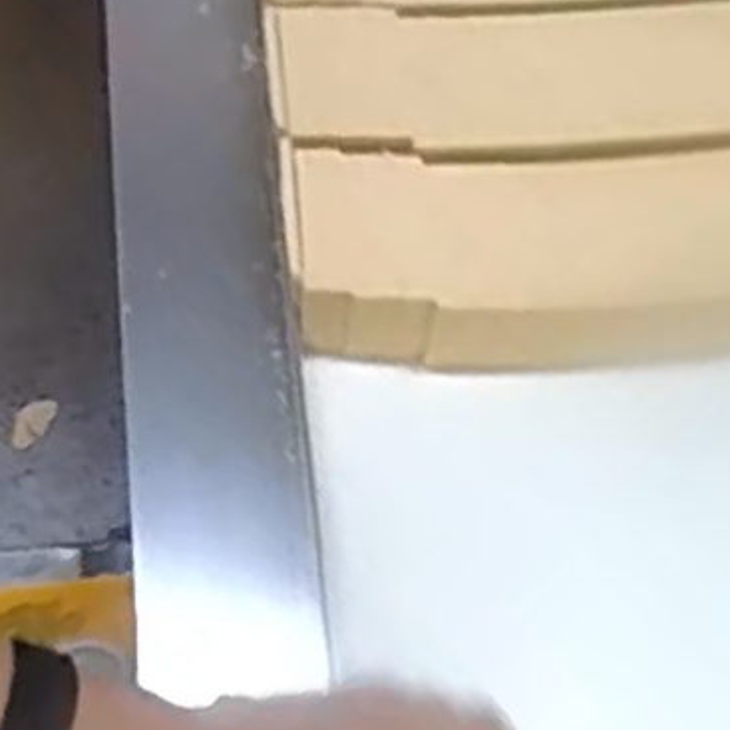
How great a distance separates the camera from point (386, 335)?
62.8cm

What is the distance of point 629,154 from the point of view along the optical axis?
643 millimetres

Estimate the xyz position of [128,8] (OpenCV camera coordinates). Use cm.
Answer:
(-12.4, -18.6, 70.3)

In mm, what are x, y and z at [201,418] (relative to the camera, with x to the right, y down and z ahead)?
(-75, 25, 619)

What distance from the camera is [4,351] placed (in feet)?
5.338

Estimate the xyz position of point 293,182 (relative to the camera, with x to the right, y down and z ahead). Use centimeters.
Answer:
(-3.4, -8.4, 62.4)

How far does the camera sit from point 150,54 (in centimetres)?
69.6

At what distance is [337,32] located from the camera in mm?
659

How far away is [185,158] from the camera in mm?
670

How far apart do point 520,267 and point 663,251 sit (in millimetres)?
67

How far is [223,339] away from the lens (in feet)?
2.066

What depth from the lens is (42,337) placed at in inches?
64.11

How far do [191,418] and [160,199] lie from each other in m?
0.115

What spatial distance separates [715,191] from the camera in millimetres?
642
